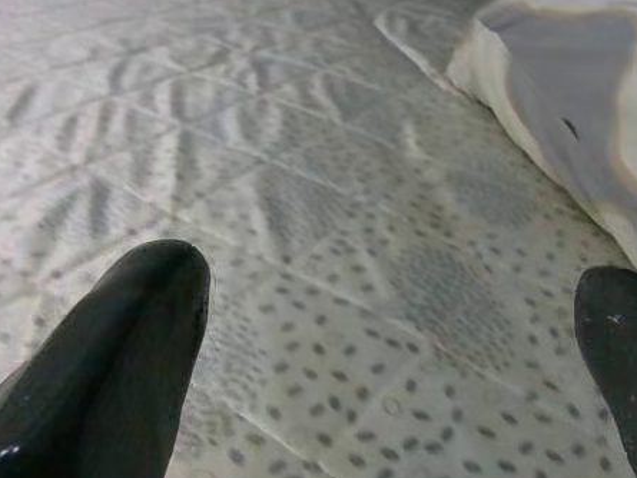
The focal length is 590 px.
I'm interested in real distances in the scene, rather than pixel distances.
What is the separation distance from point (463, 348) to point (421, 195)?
0.160 m

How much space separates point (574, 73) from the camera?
16.08 inches

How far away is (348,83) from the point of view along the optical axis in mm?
615

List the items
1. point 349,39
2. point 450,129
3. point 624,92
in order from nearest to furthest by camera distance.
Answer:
point 624,92 → point 450,129 → point 349,39

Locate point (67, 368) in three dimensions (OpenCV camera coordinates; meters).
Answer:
(-0.028, 0.014, 0.066)

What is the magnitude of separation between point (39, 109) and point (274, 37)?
295 millimetres

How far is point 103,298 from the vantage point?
7.9 centimetres

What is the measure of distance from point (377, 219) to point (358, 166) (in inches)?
3.00

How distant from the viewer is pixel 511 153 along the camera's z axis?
19.98 inches

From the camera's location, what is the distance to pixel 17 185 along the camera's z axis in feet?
1.453

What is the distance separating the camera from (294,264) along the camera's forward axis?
0.372 meters

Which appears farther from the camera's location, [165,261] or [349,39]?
[349,39]

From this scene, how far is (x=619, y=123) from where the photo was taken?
35.4 centimetres

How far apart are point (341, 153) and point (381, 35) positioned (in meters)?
0.326

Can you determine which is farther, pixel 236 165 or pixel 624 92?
pixel 236 165

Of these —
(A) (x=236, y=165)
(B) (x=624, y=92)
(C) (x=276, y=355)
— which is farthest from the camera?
(A) (x=236, y=165)

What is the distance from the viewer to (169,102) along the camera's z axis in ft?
1.846

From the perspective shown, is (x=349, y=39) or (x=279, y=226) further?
(x=349, y=39)

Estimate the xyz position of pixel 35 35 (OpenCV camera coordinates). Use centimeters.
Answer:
(-32.9, -23.8, 70.4)

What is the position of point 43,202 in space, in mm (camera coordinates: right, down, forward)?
(-192, -26, 424)

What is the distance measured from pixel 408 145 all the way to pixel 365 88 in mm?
127

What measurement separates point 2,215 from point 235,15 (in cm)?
48.2

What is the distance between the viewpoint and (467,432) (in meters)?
0.273
